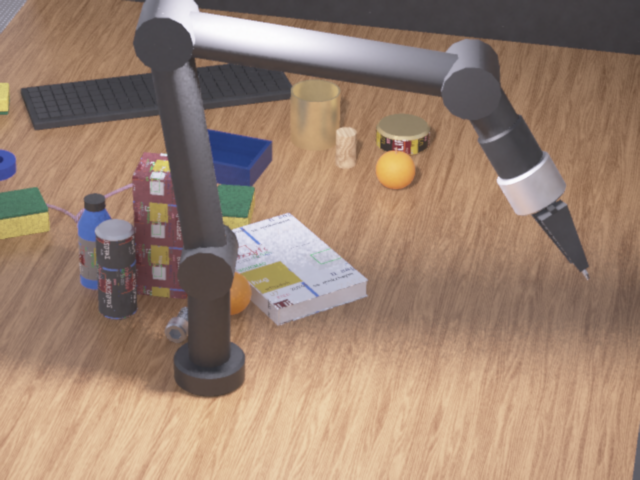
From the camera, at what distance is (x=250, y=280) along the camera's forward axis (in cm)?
285.8

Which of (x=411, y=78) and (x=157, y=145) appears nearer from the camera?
(x=411, y=78)

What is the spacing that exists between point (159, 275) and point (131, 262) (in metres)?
0.082

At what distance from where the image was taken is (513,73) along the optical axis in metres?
3.479

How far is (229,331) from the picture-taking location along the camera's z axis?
265.9 centimetres

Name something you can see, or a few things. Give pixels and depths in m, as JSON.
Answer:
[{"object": "mug", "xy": [314, 114], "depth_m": 3.202}, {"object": "bolt", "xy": [178, 327], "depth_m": 2.754}]

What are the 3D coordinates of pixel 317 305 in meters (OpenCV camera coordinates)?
(-0.003, 0.090, 2.836)

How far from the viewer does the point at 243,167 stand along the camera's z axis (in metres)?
3.114

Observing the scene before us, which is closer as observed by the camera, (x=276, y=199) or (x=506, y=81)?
(x=276, y=199)

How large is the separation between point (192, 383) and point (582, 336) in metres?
0.544

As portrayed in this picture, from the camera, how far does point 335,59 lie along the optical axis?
8.033 ft

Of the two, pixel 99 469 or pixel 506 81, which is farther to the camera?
pixel 506 81

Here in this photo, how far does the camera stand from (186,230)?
256.2 centimetres

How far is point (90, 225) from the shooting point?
2.832m

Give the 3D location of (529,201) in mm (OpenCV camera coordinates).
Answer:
(256, -47, 2519)

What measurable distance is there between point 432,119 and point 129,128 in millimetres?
489

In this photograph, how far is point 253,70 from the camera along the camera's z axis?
3.433 metres

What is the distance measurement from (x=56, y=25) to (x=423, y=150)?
0.766 meters
